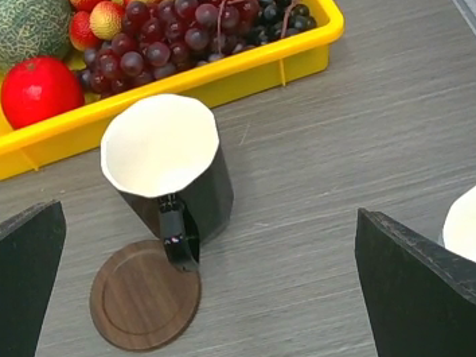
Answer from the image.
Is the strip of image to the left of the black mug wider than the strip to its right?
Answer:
no
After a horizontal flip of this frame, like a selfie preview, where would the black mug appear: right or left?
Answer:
right
